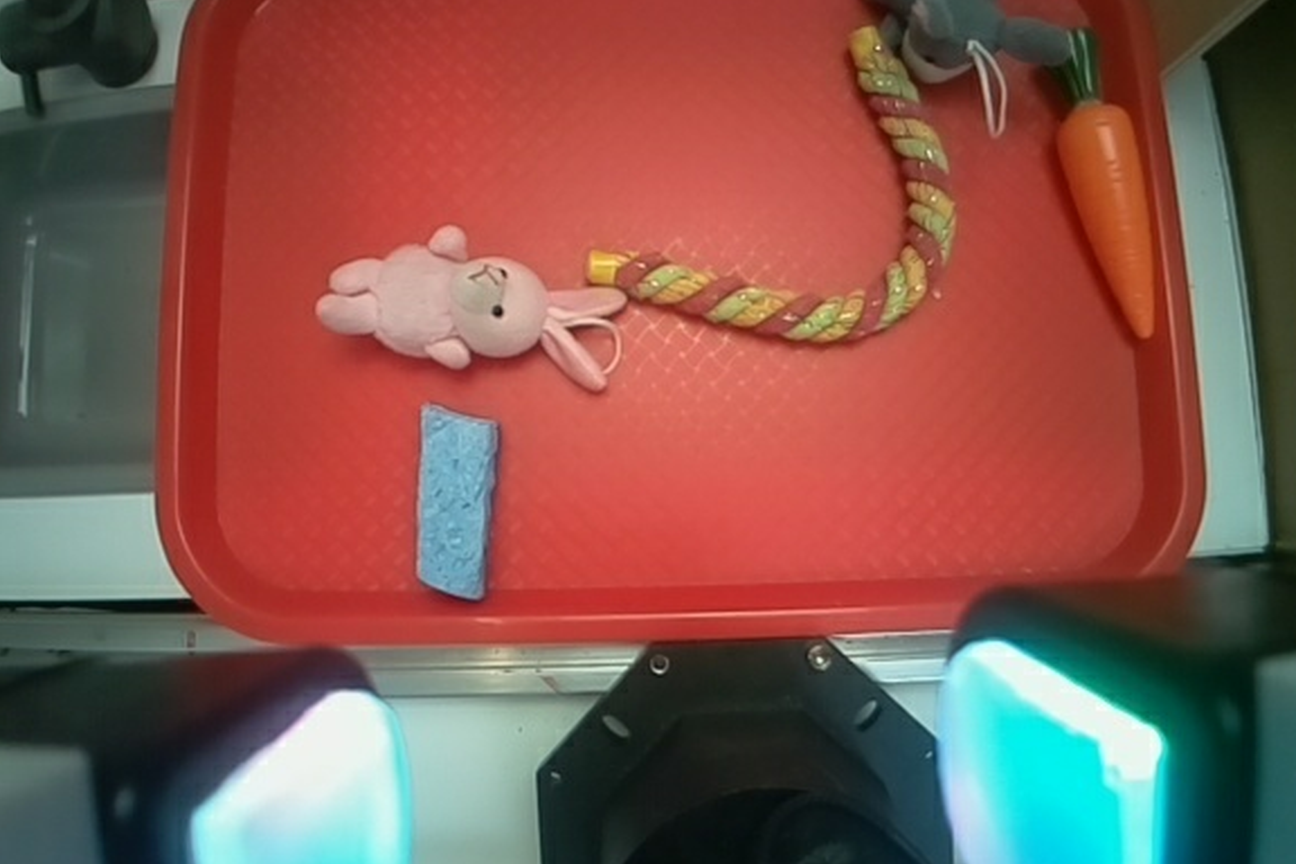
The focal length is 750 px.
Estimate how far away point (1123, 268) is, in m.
0.296
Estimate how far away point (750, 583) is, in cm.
29.9
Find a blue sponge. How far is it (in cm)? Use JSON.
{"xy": [460, 498], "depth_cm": 28.2}
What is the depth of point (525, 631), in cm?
28.0
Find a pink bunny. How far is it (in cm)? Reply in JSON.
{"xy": [460, 302], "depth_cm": 28.2}
